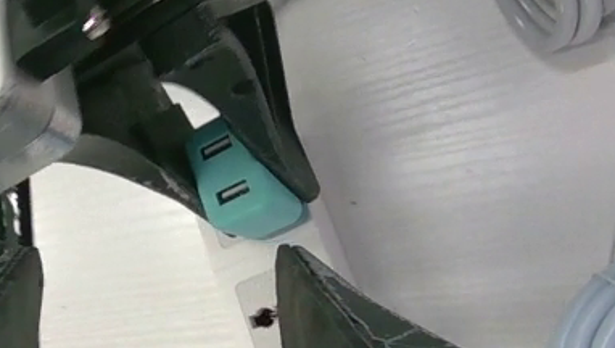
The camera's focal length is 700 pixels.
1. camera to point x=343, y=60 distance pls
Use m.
It's 0.329 m away.
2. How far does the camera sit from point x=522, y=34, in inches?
I'd estimate 12.0 in.
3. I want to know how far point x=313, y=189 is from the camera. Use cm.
I'd say 27.0 cm.
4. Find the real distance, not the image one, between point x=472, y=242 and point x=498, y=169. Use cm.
It's about 3.1 cm.
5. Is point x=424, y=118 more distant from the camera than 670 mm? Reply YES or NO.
NO.
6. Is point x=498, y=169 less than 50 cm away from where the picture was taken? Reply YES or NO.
YES.
